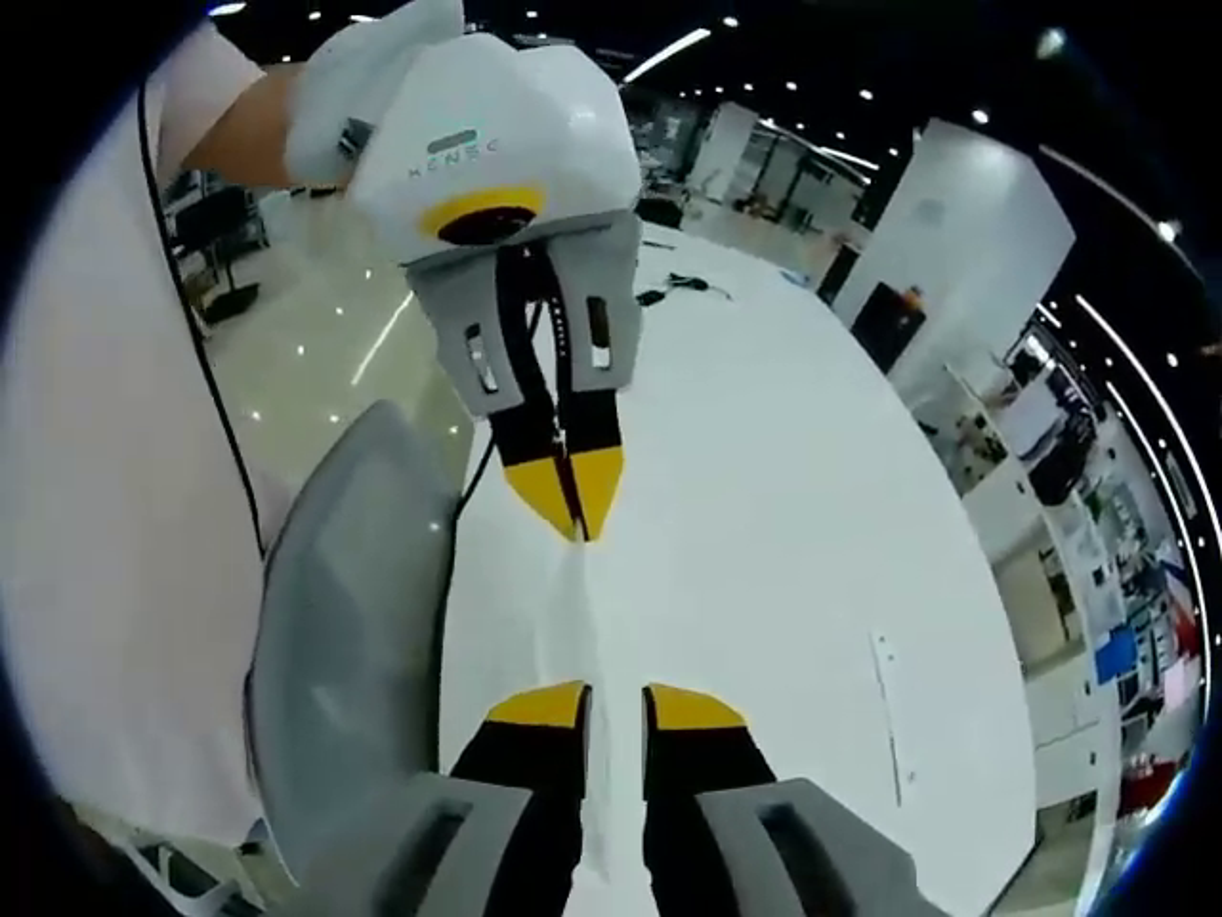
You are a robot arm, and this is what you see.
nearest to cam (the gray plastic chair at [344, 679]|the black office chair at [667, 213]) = gray plastic chair
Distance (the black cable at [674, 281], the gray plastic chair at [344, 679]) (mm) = 1128
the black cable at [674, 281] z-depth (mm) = 1011
